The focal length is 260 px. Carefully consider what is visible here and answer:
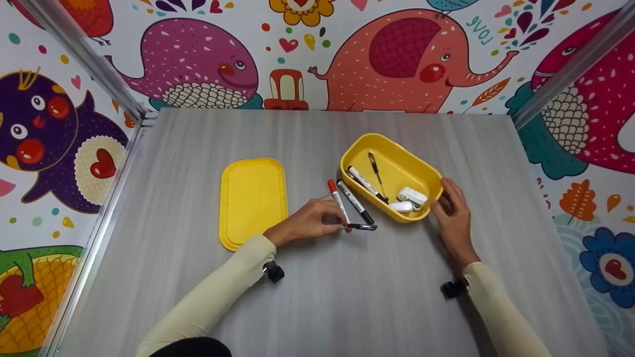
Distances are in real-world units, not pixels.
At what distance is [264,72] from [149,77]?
1.060 feet

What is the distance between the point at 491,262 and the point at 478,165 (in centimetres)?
26.6

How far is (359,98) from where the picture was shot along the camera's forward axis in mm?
769

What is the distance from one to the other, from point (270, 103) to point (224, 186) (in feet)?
0.960

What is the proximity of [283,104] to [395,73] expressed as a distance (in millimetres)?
336

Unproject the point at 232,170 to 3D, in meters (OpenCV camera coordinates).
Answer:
(-0.234, -0.010, 0.708)

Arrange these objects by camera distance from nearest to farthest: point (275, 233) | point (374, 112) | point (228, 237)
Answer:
point (275, 233)
point (228, 237)
point (374, 112)

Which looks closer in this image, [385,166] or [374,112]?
[385,166]

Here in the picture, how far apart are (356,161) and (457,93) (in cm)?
36.1

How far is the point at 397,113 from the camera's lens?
81.8cm

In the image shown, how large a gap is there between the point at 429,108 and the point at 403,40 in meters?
0.267

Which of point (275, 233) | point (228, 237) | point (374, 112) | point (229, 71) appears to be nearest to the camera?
point (275, 233)

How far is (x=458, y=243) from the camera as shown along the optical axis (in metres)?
0.557

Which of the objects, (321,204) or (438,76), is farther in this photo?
(438,76)

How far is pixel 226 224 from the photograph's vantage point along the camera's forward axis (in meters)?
0.636

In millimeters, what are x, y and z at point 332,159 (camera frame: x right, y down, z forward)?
(40, -41, 734)

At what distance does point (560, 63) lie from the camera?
0.652 metres

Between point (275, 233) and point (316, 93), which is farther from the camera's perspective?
point (316, 93)

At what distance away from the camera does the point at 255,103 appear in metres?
0.794

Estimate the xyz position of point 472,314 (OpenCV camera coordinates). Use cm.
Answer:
(33.1, 30.1, 55.4)

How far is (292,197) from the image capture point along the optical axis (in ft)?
2.213

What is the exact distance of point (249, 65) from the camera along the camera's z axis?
2.212 feet

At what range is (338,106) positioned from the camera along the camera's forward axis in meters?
0.800
